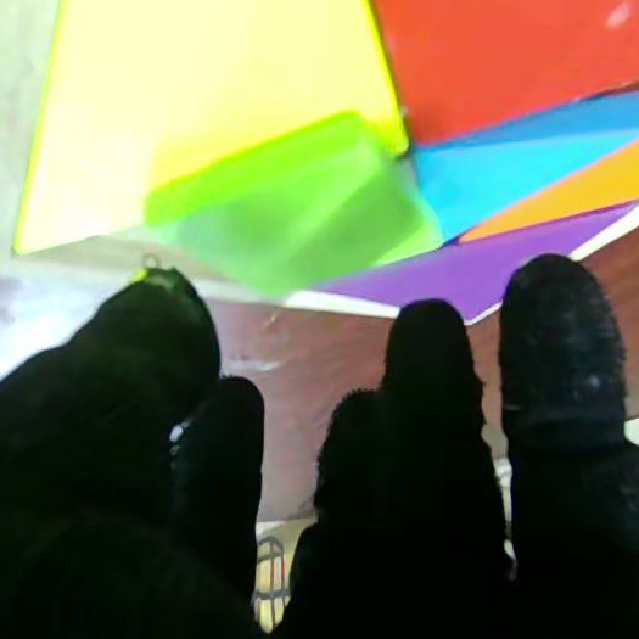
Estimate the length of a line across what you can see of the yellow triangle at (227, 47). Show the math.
Physical size: about 5.3 cm
Opposite edges: (46, 97), (369, 9)
Apparent size = sqrt((369 - 46)^2 + (97 - 9)^2) = 335 px
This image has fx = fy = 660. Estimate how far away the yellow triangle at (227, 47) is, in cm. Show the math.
Distance from the camera = focal length * physical size / apparent size = 660 * 5.3 / 335 = 10.4 cm
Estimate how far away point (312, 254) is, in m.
0.16
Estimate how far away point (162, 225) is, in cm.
14.2
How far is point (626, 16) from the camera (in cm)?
10.6
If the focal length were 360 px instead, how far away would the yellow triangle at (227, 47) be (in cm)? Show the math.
Distance from the camera = focal length * physical size / apparent size = 360 * 5.3 / 335 = 5.7 cm
